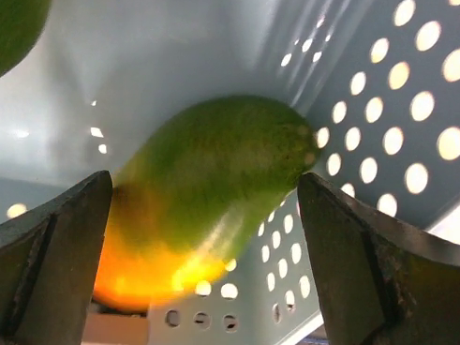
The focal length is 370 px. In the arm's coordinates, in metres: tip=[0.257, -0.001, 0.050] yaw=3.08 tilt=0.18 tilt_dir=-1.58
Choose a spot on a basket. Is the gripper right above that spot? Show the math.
Basket: pixel (355, 17)
Going straight down, the gripper lands at: (205, 182)
Error right in the image ≈ 0.057 m
Error up in the image ≈ 0.056 m
Image right, in the arm's axes = (cos(yaw), sin(yaw)) = (cos(3.08), sin(3.08)) = (-0.998, 0.062)
Image up, in the arm's axes = (-sin(yaw), cos(yaw)) = (-0.062, -0.998)
Move = error right * image right + error up * image up = 0.057 * (-0.998, 0.062) + 0.056 * (-0.062, -0.998) = (-0.060, -0.052) m
Goal = tip + move = (0.257, -0.001) + (-0.060, -0.052) = (0.197, -0.053) m
Length of the move = sqrt((-0.060)^2 + (-0.052)^2) = 0.079 m
Lined up (within 0.02 m)? 0.079 >= 0.02, so no
